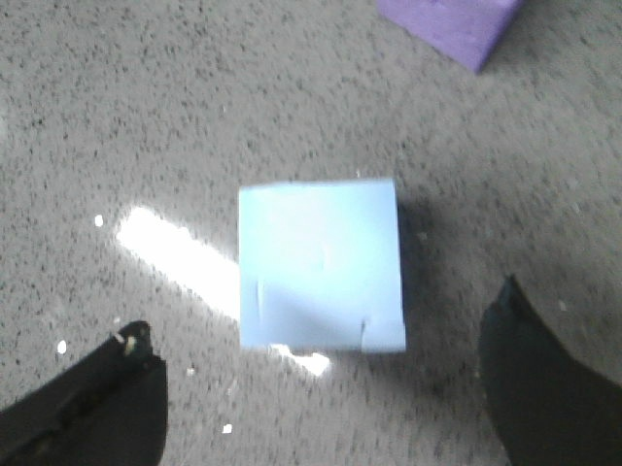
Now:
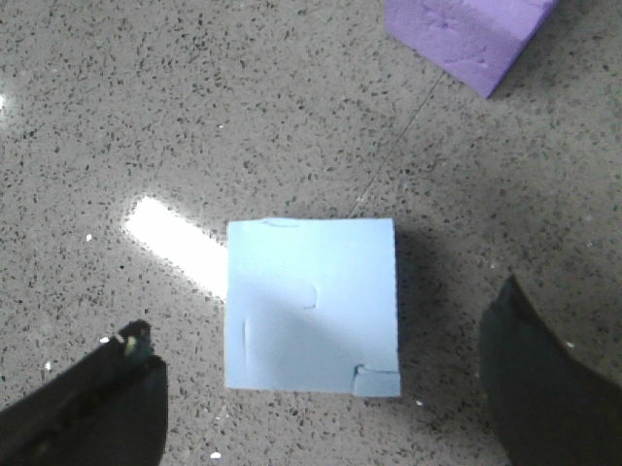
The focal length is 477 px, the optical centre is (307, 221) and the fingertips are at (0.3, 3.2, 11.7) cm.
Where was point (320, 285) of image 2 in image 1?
[327, 245]
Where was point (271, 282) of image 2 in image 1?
[281, 244]
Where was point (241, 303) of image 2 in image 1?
[254, 265]
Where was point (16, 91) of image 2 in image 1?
[23, 81]
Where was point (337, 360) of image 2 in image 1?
[346, 314]
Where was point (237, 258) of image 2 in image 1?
[248, 222]
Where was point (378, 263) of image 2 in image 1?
[381, 222]
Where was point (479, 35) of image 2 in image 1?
[467, 8]
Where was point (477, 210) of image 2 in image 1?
[470, 180]
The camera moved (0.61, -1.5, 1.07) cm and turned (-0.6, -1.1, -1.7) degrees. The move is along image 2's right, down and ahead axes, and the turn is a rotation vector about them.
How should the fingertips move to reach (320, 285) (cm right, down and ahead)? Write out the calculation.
Match in image 1: (327, 245)
Lens distortion: small
Without the rotation = (327, 245) rotated by (0.6, 1.1, 1.7) degrees = (336, 241)
Shift in y = 241 - 285 = -44 px
Pixels from centre = 241 - 221 = 20 px
Depth = (focal length × move down - pixels from centre × move ahead) / shift = (477 × (-1.5) - 20 × 1.07) / (-44) = (-715.5 - 21.4) / (-44) = -736.9 / (-44) = 16.7 cm
Right of the camera = (x - centre x) × depth / focal length = (320 - 307) × 16.7 / 477 = 0.5 cm
Down from the camera = (y - centre y) × depth / focal length = (285 - 221) × 16.7 / 477 = 2.2 cm
From the fingertips = (right, down, depth) - fingertips = (0.5, 2.2, 16.7) - (0.3, 3.2, 11.7) = (0.2, -1.0, 5.0) cm
If I closed now, would that point be between the fingertips? no
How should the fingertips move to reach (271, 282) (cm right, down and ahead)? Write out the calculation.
Match in image 1: (281, 244)
Lens distortion: small
Without the rotation = (281, 244) rotated by (0.6, 1.1, 1.7) degrees = (290, 238)
Shift in y = 238 - 282 = -44 px
Pixels from centre = 238 - 221 = 17 px
Depth = (focal length × move down - pixels from centre × move ahead) / shift = (477 × (-1.5) - 17 × 1.07) / (-44) = (-715.5 - 18.19) / (-44) = -733.69 / (-44) = 16.7 cm
Right of the camera = (x - centre x) × depth / focal length = (271 - 307) × 16.7 / 477 = -1.3 cm
Down from the camera = (y - centre y) × depth / focal length = (282 - 221) × 16.7 / 477 = 2.1 cm
From the fingertips = (right, down, depth) - fingertips = (-1.3, 2.1, 16.7) - (0.3, 3.2, 11.7) = (-1.6, -1.1, 5.0) cm
If I closed now, would that point be between the fingertips? no
